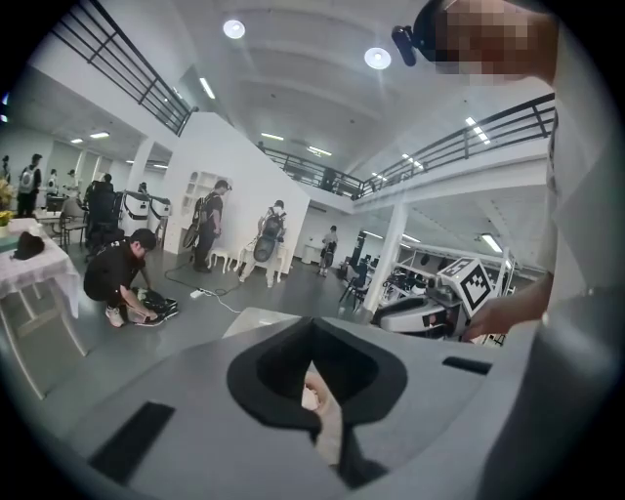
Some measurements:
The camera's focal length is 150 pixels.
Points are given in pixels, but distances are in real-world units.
How much is the distance from pixel <239, 214> to pixel <400, 123>?
~5.73 meters
How far is pixel <304, 208> from where the picture was taken?
~3.48 meters
Straight-line distance, pixel <253, 148> to pixel <271, 165>?
~0.62 meters
Looking at this photo, is pixel <400, 123> or pixel <337, 308> farther from where the picture was taken?
pixel <400, 123>
Under 2 meters from the camera, pixel <239, 214>? Reply YES or NO.
NO
